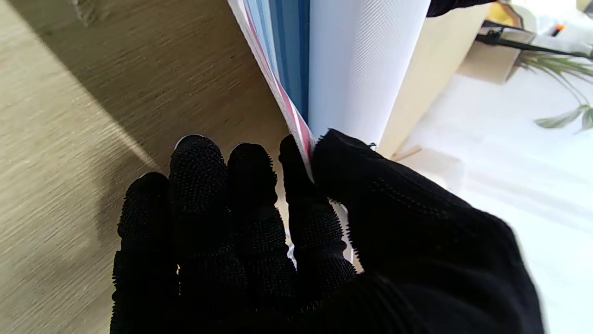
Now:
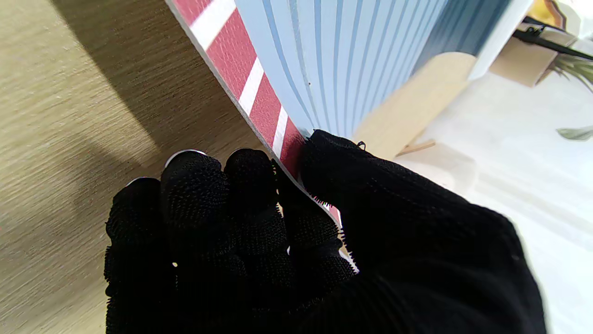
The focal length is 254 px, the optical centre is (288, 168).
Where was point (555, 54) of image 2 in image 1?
[518, 51]
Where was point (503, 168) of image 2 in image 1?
[489, 164]
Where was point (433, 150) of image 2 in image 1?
[420, 155]
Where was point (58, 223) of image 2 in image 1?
[41, 280]
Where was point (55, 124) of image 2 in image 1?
[30, 187]
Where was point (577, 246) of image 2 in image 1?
[576, 231]
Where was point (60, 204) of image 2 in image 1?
[41, 262]
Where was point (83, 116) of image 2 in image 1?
[56, 176]
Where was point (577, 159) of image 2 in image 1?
[558, 146]
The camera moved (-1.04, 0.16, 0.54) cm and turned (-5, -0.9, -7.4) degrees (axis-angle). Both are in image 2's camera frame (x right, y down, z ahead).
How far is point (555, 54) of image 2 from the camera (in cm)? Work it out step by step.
In image 1: (518, 51)
Lens distortion: too large to triangulate
Estimated depth ~ 64.0 cm
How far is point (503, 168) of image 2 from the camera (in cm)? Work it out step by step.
In image 1: (489, 164)
Lens distortion: small
With the camera's turn undone = (489, 164) rotated by (5, 0.9, 7.4) degrees = (496, 168)
Parallax in x = 496 - 503 = -7 px, too small to triangulate
Estimated depth ~ 57.4 cm
